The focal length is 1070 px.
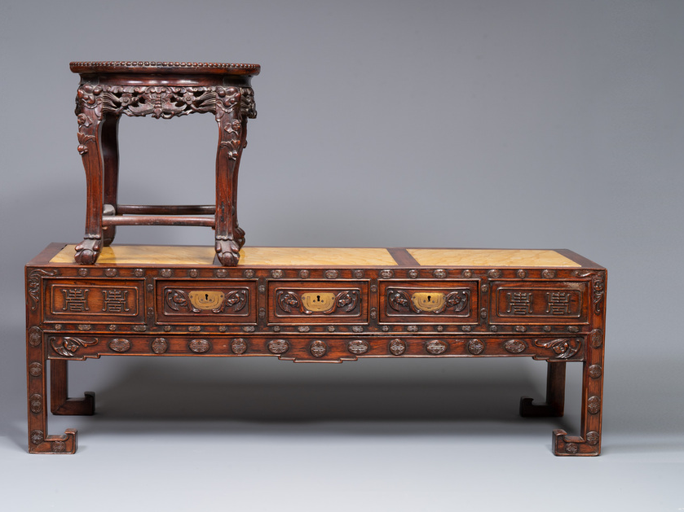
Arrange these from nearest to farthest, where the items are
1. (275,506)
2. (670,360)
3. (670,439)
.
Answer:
(275,506), (670,439), (670,360)

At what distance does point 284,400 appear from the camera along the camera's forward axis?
505 centimetres

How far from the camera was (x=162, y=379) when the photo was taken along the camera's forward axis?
5.33 m

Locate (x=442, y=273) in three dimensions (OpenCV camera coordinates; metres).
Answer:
(0.41, 0.07, 4.34)

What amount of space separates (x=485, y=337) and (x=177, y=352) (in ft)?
4.12

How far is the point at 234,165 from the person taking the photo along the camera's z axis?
14.3 ft

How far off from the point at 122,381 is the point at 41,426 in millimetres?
957

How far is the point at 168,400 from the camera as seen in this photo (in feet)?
16.5

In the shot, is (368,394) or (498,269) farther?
(368,394)

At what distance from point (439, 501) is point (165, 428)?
1.34 m

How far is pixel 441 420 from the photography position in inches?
190

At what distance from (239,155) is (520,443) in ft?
5.58

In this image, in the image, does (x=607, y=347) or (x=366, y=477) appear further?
(x=607, y=347)

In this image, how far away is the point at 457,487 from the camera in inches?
160

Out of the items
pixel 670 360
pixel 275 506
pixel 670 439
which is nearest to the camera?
pixel 275 506

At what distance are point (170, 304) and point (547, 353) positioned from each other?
155 cm

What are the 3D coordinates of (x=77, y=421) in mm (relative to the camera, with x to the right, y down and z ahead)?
(-1175, 734, 4730)

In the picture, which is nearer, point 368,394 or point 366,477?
point 366,477

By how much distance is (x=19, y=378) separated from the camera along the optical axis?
5199mm

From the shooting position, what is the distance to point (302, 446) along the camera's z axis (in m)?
4.45

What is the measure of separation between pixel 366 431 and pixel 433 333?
1.97ft

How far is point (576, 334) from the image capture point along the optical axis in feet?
14.4

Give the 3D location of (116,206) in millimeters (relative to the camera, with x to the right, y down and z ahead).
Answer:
(-1000, -220, 4727)
